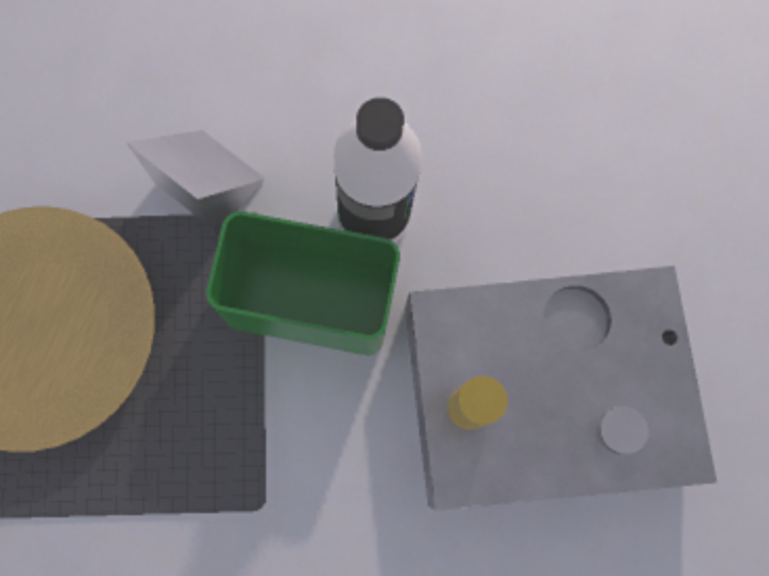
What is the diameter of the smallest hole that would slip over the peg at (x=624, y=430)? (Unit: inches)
1.3
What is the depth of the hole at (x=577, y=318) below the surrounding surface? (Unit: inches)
0.4
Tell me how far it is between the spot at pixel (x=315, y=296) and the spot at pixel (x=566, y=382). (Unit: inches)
8.2
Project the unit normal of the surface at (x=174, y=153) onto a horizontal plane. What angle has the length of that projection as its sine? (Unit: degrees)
52
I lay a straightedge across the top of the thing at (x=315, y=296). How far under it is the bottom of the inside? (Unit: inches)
2.9
